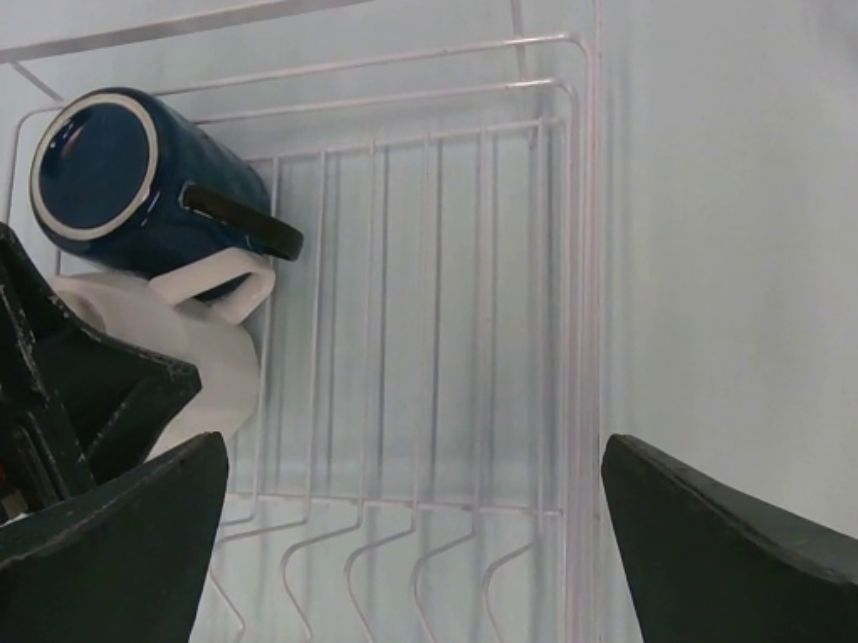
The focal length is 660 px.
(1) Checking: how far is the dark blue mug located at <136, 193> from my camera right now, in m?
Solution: 0.285
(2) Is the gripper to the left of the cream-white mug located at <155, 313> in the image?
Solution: no
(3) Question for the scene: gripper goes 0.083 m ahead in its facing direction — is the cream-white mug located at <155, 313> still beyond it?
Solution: yes
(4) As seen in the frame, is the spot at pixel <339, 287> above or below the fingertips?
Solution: above
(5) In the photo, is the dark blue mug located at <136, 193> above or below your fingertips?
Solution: above
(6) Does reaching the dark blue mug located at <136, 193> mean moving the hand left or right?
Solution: left
